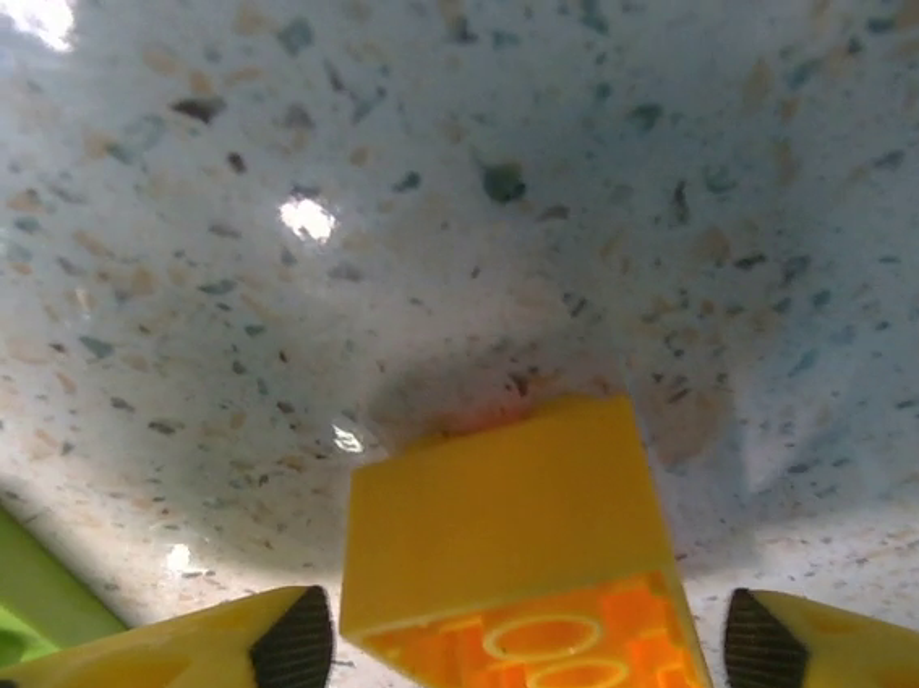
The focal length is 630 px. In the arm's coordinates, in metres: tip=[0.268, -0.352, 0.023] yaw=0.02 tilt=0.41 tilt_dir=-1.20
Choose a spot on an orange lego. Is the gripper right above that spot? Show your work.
Orange lego: pixel (519, 583)
Going straight down, the gripper lands at: (527, 619)
Gap right in the picture ≈ -0.002 m
Gap up in the picture ≈ 0.038 m
Picture right, in the arm's axes = (cos(yaw), sin(yaw)) = (cos(0.02), sin(0.02)) = (1.000, 0.020)
Picture up, in the arm's axes = (-sin(yaw), cos(yaw)) = (-0.020, 1.000)
Move = gap right × picture right + gap up × picture up = -0.002 × (1.000, 0.020) + 0.038 × (-0.020, 1.000) = (-0.003, 0.038) m
Target = tip + move = (0.268, -0.352) + (-0.003, 0.038) = (0.265, -0.314) m
Distance to move = √((-0.003)² + 0.038²) = 0.038 m
Lined up (within 0.02 m)? 0.038 ≥ 0.02, so no
